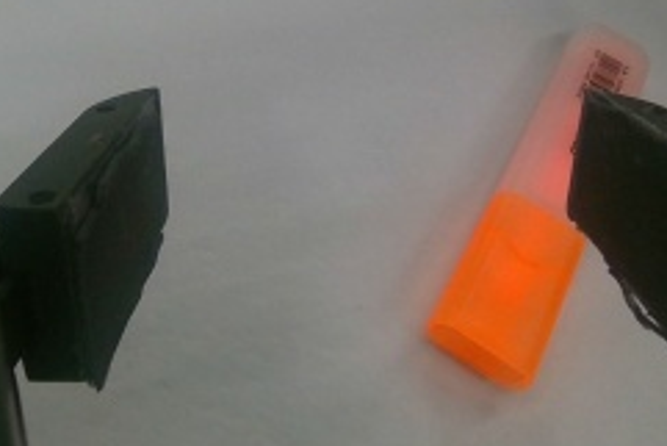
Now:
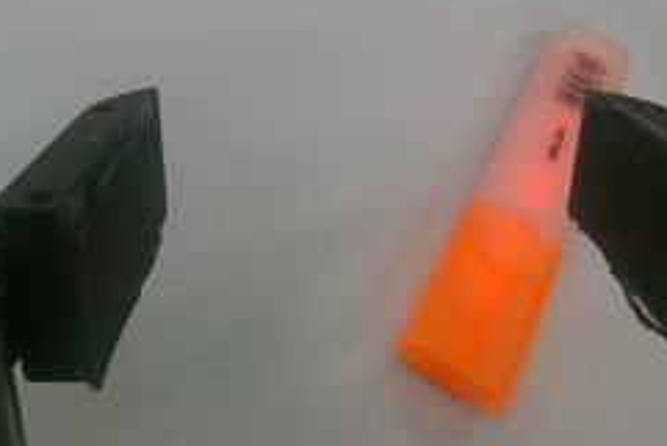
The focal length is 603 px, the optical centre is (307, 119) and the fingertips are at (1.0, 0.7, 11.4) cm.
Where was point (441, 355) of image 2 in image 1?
[468, 335]
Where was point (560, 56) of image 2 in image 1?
[582, 56]
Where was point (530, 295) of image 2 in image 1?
[553, 279]
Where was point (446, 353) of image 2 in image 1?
[474, 333]
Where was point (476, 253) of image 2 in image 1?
[501, 241]
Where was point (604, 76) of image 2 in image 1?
[624, 76]
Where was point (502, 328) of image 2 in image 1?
[527, 310]
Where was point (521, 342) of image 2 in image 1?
[545, 324]
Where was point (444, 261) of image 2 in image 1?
[471, 247]
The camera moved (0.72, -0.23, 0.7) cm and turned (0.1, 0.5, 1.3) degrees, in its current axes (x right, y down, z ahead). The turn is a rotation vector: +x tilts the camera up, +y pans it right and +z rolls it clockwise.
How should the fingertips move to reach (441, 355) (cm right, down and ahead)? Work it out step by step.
Match in image 1: (468, 335)
Lens distortion: small
Without the rotation = (468, 335) rotated by (-0.1, -0.5, -1.3) degrees = (467, 332)
Shift in x = 467 - 441 = 26 px
Pixels from centre = 467 - 307 = 160 px
Depth = (focal length · move right - pixels from centre · move ahead) / shift = (603 · 0.72 - 160 · 0.7) / 26 = (434.16 - 112) / 26 = 322.16 / 26 = 12.4 cm
Right of the camera = (x - centre x) · depth / focal length = (441 - 307) · 12.4 / 603 = 2.8 cm
Down from the camera = (y - centre y) · depth / focal length = (355 - 119) · 12.4 / 603 = 4.9 cm
From the fingertips = (right, down, depth) - fingertips = (2.8, 4.9, 12.4) - (1.0, 0.7, 11.4) = (1.8, 4.2, 1.0) cm
Would the fingertips close on that exact spot? no
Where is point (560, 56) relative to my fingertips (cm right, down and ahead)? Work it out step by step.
Match in image 1: (582, 56)
Lens distortion: small
Without the rotation = (582, 56) rotated by (-0.1, -0.5, -1.3) degrees = (574, 51)
Shift in x = 574 - 560 = 14 px
Pixels from centre = 574 - 307 = 267 px
Depth = (focal length · move right - pixels from centre · move ahead) / shift = (603 · 0.72 - 267 · 0.7) / 14 = (434.16 - 186.9) / 14 = 247.26 / 14 = 17.7 cm
Right of the camera = (x - centre x) · depth / focal length = (560 - 307) · 17.7 / 603 = 7.4 cm
Down from the camera = (y - centre y) · depth / focal length = (56 - 119) · 17.7 / 603 = -1.8 cm
From the fingertips = (right, down, depth) - fingertips = (7.4, -1.8, 17.7) - (1.0, 0.7, 11.4) = (6.4, -2.5, 6.3) cm
Would the fingertips close on that exact spot? no
